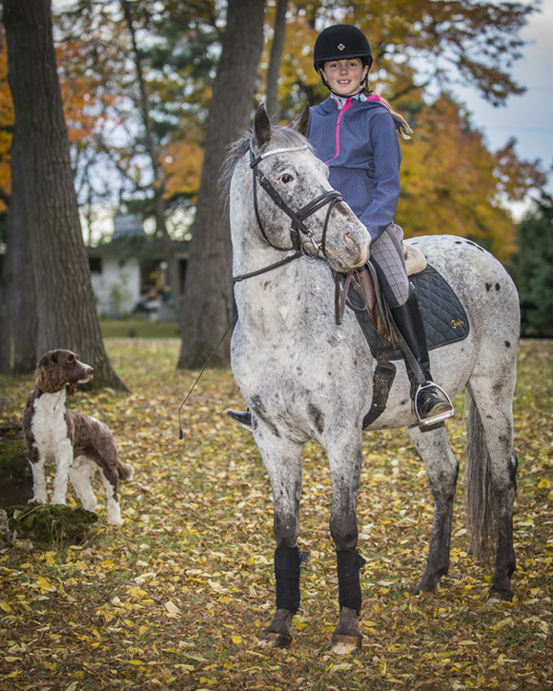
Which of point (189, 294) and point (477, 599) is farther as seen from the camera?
point (189, 294)

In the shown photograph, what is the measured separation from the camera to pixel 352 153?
4.00m

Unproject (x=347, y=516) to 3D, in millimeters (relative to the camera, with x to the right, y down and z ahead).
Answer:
(413, 993, 3738)

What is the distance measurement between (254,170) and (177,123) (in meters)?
29.4

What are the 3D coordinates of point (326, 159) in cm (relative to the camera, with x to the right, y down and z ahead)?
(32, -118, 407)

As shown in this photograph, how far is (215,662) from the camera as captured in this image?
3.78 metres

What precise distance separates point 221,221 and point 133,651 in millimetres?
9688

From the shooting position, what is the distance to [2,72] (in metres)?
14.1

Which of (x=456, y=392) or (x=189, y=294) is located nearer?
(x=456, y=392)

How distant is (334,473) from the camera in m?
3.72

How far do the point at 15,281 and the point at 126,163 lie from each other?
689 inches

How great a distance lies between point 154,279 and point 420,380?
45.8m

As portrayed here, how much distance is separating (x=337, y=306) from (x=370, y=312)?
32cm

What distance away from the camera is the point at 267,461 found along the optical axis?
13.0 feet

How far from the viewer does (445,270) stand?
4895 mm

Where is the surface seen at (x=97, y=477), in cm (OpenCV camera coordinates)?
(-193, 142, 692)

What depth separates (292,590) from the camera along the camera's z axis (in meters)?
4.00

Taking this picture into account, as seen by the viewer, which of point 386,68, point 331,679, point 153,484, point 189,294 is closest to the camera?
point 331,679

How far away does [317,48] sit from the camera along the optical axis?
13.2 feet

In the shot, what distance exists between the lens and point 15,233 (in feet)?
43.7

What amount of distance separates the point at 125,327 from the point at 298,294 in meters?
28.7

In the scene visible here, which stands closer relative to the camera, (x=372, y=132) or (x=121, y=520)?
(x=372, y=132)

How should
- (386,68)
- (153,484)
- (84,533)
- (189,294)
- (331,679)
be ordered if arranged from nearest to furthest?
(331,679) → (84,533) → (153,484) → (189,294) → (386,68)
